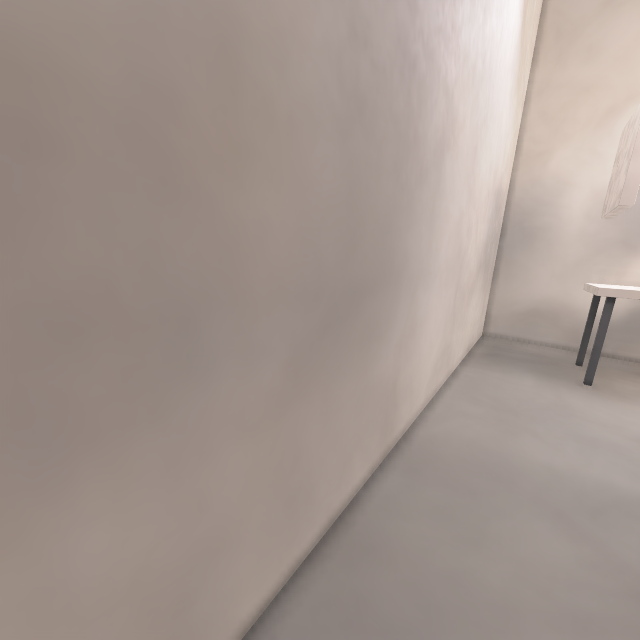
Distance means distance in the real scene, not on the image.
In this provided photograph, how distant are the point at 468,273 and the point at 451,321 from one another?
0.30 metres

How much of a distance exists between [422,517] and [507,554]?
0.16m

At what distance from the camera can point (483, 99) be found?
105.0 centimetres

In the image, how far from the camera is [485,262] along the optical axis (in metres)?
1.81

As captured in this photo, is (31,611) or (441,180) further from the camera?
(441,180)

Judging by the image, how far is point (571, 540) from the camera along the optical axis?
61.1cm

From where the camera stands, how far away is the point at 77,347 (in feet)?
0.68

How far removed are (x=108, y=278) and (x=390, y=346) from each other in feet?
2.00

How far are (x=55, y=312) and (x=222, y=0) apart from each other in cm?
29.2

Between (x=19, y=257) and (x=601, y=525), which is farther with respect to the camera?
(x=601, y=525)

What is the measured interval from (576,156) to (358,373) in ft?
7.77

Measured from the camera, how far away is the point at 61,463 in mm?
212

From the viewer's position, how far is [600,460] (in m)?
0.88

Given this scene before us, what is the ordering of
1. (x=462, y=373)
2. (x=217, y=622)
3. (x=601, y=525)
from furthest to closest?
(x=462, y=373) → (x=601, y=525) → (x=217, y=622)

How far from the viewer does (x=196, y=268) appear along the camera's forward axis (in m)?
0.27

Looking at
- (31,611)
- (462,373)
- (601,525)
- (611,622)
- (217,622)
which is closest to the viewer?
(31,611)

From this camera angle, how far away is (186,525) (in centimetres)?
31.2

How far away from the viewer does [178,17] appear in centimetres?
22.4

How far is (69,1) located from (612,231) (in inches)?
103.83

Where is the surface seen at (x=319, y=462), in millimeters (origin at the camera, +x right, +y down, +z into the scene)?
(-1, 261, 526)

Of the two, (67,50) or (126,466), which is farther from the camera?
(126,466)

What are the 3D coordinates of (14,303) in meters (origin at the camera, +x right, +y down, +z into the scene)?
(-0.190, -0.010, 0.179)

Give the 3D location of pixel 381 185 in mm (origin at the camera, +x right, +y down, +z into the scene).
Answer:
(115, -251, 536)
